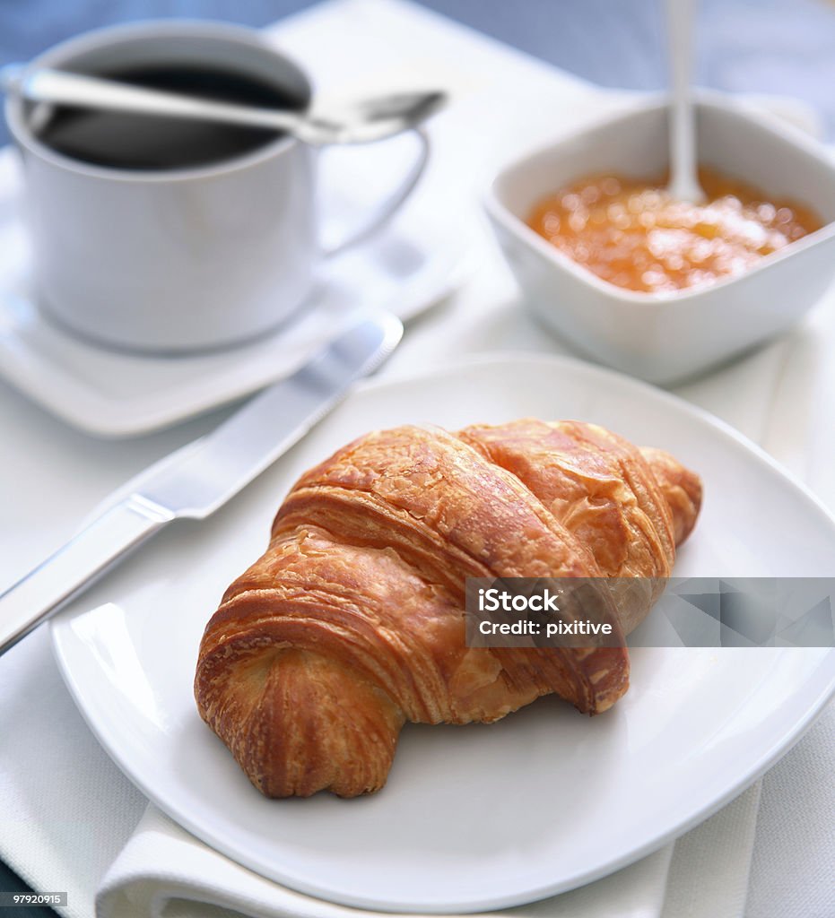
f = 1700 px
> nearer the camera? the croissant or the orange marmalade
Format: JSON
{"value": "croissant"}
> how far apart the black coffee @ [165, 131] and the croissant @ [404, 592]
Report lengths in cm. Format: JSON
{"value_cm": 18.7}
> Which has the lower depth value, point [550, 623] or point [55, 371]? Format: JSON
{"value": "point [550, 623]"}
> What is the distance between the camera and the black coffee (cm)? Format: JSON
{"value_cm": 50.5}
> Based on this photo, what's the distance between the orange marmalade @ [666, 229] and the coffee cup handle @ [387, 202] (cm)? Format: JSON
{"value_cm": 8.8}
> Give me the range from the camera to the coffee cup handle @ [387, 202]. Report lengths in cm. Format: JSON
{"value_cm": 53.9}
